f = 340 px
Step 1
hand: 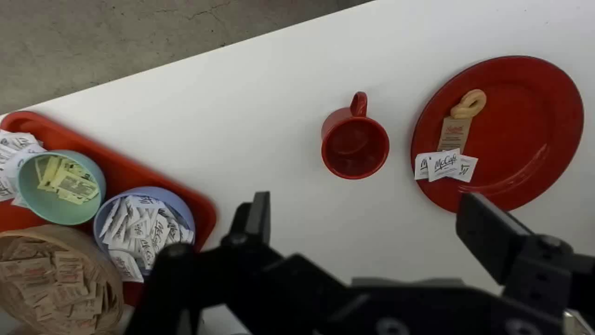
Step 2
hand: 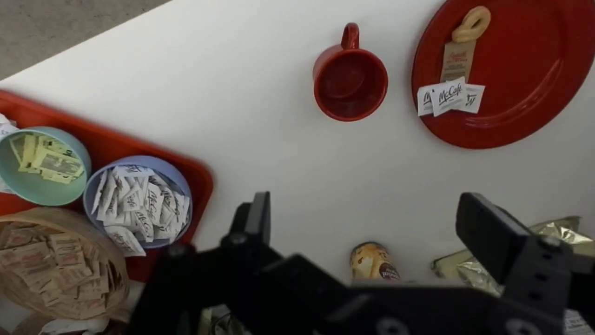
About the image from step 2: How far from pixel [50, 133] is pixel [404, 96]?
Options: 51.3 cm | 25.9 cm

51.3 cm

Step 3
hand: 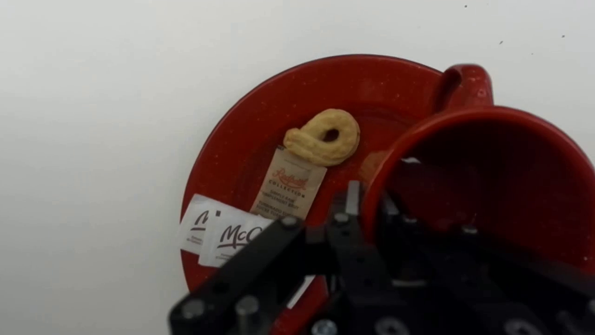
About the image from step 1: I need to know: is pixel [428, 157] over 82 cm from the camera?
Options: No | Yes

No

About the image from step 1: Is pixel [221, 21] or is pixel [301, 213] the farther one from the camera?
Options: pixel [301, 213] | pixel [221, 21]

pixel [221, 21]

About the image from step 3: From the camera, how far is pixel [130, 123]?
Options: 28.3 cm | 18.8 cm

28.3 cm

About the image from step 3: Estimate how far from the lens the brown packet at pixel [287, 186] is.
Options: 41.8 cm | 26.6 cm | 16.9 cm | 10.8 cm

26.6 cm

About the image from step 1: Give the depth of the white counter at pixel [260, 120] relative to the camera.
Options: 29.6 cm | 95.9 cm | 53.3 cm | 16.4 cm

53.3 cm

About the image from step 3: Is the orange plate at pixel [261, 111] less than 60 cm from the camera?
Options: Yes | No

Yes

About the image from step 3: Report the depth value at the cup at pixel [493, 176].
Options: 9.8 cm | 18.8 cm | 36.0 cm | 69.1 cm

18.8 cm

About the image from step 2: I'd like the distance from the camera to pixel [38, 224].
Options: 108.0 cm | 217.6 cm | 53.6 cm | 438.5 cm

53.6 cm

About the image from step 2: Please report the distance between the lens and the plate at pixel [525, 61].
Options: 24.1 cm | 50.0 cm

50.0 cm

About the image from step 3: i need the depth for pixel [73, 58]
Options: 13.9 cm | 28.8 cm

28.8 cm

